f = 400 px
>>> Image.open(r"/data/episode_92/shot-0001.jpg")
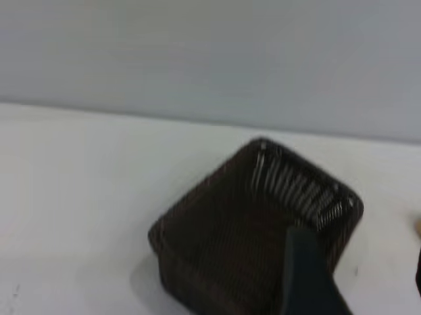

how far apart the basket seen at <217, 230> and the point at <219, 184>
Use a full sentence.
A straight line from the basket seen at <217, 230> to the point at <219, 184> would be 8.0 cm long.

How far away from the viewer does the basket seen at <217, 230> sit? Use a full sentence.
Looking through the camera, the basket seen at <217, 230> is about 59.8 cm away.

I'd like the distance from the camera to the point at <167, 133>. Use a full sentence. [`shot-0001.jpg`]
In camera coordinates, the point at <167, 133> has a depth of 75.0 cm.

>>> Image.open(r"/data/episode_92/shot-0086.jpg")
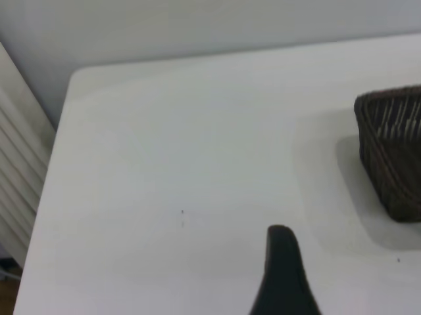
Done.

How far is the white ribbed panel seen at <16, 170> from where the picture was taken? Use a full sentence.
The white ribbed panel seen at <16, 170> lies at roughly 88.1 cm from the camera.

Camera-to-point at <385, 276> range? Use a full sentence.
The estimated depth of the point at <385, 276> from the camera is 49.9 cm.

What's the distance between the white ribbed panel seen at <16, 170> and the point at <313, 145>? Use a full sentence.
Taking depth into account, the white ribbed panel seen at <16, 170> and the point at <313, 145> are 63.5 cm apart.

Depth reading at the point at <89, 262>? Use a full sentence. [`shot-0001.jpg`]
The point at <89, 262> appears at a camera distance of 52.1 cm.

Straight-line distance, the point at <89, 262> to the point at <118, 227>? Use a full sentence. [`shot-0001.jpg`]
From the point at <89, 262> to the point at <118, 227> it is 6.7 cm.

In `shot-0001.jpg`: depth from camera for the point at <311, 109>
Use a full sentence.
Looking through the camera, the point at <311, 109> is about 82.3 cm away.

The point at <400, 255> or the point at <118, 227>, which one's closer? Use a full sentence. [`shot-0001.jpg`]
Measured from the camera, the closer of the point at <118, 227> and the point at <400, 255> is the point at <118, 227>.

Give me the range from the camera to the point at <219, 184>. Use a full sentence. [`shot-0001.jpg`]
The point at <219, 184> sits 56.0 cm from the camera.

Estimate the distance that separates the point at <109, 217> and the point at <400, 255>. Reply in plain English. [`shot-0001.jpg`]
Straight-line distance, the point at <109, 217> to the point at <400, 255>: 46.8 cm.

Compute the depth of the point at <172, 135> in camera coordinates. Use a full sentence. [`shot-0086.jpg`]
The depth of the point at <172, 135> is 67.4 cm.

